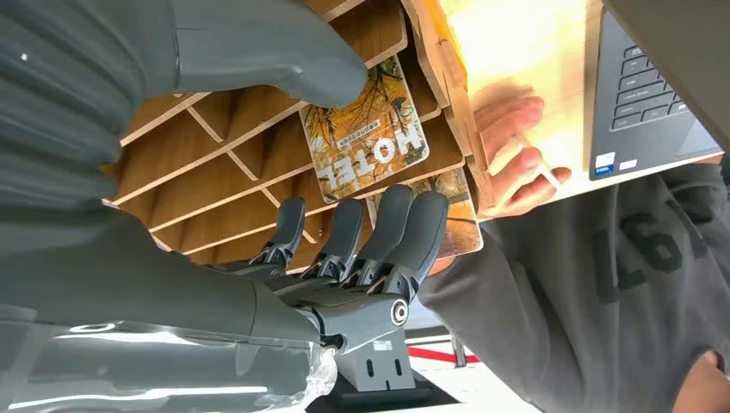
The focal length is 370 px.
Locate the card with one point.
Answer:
(365, 129)

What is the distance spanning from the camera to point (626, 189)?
507mm

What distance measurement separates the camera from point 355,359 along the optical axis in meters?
1.50

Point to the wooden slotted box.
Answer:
[224,146]
